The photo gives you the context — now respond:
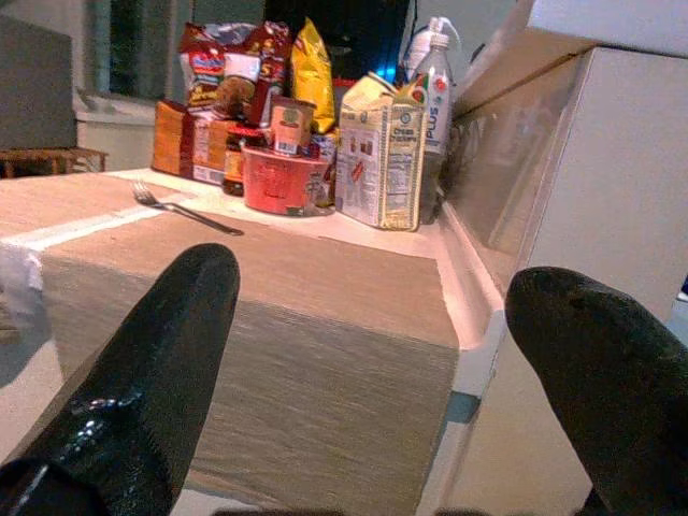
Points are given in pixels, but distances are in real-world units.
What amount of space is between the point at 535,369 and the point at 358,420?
25.2 cm

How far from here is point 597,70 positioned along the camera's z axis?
23.2 centimetres

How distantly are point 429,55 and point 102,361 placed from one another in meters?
0.699

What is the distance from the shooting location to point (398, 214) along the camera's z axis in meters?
0.625

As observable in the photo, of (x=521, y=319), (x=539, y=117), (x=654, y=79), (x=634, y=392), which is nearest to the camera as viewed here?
(x=634, y=392)

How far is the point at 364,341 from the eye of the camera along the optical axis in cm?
30.0

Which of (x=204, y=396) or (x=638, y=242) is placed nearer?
(x=204, y=396)

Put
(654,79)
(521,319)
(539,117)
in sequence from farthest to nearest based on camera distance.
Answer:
1. (539,117)
2. (654,79)
3. (521,319)

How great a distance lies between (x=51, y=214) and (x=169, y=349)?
1.474ft

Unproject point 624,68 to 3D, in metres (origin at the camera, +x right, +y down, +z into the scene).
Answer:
(0.148, -0.098, 0.229)

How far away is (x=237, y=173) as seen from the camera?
67.5 cm

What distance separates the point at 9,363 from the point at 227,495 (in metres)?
0.226

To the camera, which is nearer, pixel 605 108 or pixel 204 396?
pixel 204 396

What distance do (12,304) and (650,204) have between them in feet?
1.501

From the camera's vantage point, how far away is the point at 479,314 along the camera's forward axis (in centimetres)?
31.9

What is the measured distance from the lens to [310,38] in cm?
68.2

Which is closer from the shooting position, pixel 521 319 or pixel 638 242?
pixel 521 319

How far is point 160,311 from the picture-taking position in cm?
7.0

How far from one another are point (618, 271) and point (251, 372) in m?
0.255

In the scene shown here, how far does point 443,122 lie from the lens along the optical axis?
25.90 inches

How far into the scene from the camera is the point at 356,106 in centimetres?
64.5

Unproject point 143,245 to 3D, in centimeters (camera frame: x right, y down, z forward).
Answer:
(-17.8, -0.7, 38.2)

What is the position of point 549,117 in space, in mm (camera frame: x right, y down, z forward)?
(132, -87, 277)
